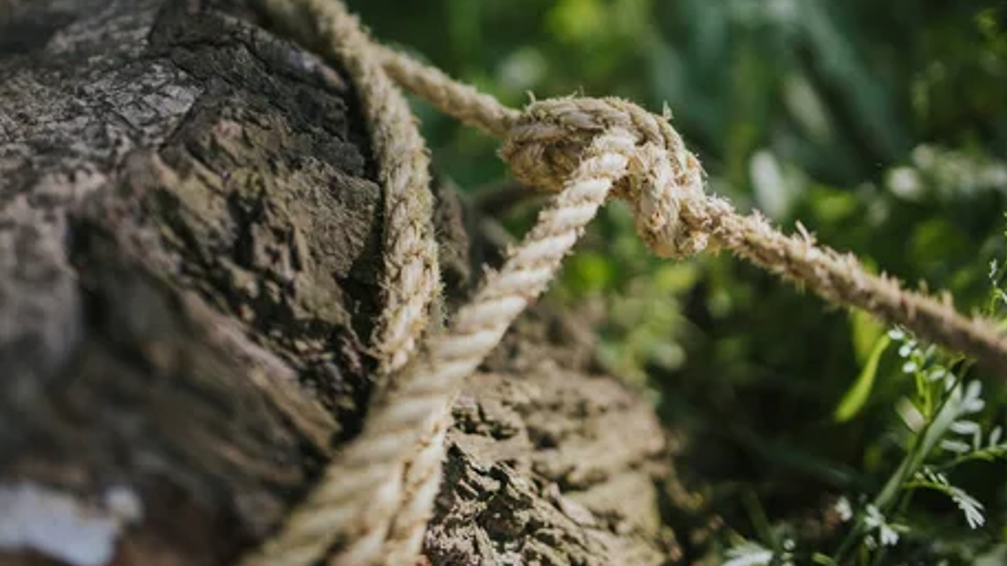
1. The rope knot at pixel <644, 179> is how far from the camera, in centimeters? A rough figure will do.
38 centimeters
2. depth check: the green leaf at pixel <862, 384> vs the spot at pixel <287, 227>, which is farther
the green leaf at pixel <862, 384>
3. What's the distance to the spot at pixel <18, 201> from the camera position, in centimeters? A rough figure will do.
33 centimeters
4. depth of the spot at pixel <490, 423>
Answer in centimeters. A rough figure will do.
39 centimeters
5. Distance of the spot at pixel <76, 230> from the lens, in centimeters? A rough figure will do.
33 centimeters
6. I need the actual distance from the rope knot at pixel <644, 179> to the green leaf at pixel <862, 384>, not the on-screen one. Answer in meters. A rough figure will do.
0.11 meters
